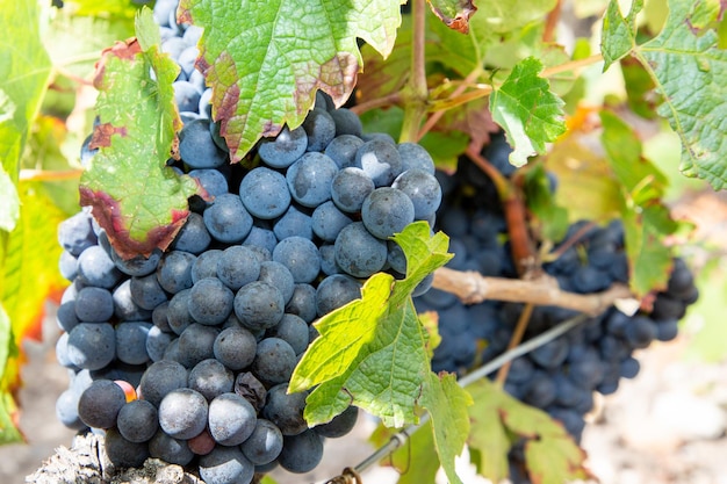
The z-distance from the camera to the green grape leaf at (137,146) is 316 millimetres.
The z-distance from the camera to the grape stem at (525,290) is 460 millimetres.
The z-distance from the camera to the grape leaf at (387,354) is 304 millimetres.
The z-distance from the camera to point (531,361) is 506 millimetres.
